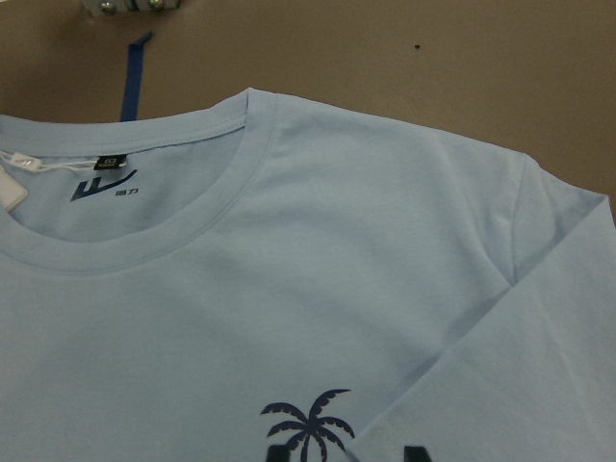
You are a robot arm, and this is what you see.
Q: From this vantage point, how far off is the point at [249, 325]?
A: approximately 22 centimeters
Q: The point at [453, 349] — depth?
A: approximately 21 centimeters
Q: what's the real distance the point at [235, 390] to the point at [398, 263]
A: approximately 10 centimeters
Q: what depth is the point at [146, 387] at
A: approximately 20 centimeters
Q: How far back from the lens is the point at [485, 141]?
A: approximately 26 centimeters
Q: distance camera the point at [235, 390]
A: approximately 20 centimeters
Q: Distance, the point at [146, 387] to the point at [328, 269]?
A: approximately 10 centimeters
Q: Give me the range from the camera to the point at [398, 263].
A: approximately 23 centimeters
